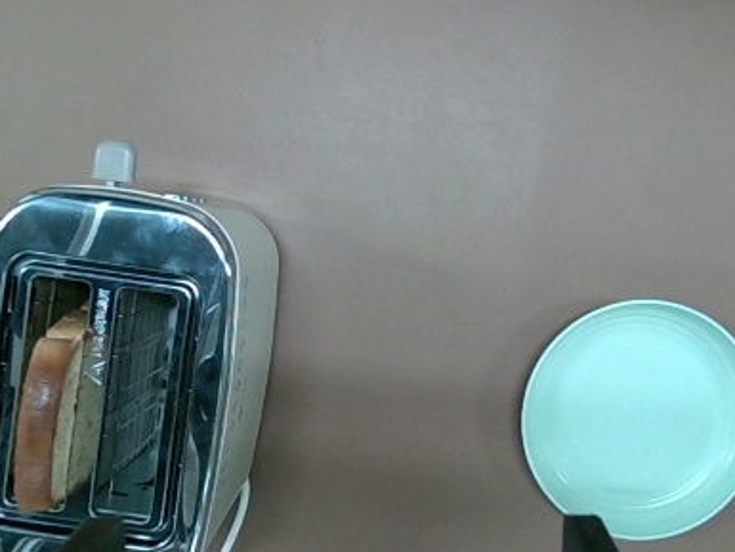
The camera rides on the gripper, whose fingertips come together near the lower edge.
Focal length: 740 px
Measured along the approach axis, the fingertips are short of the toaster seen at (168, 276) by 27.2 cm.
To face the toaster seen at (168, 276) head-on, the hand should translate 12.2 cm left and 2.4 cm up.
